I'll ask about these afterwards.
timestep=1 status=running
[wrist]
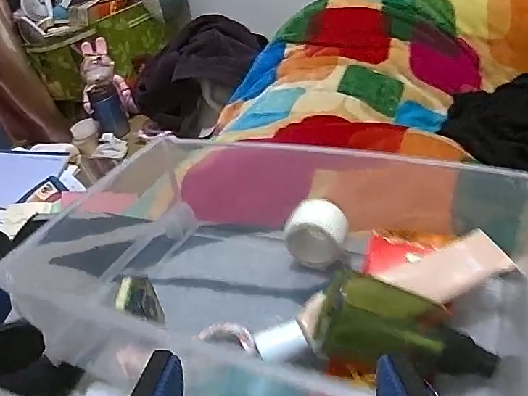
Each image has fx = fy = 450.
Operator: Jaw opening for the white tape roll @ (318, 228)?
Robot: about 1.5 inches
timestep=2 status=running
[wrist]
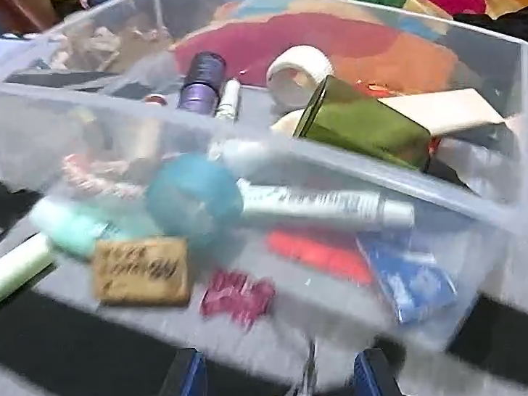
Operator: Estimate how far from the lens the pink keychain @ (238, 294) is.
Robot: about 6.8 inches
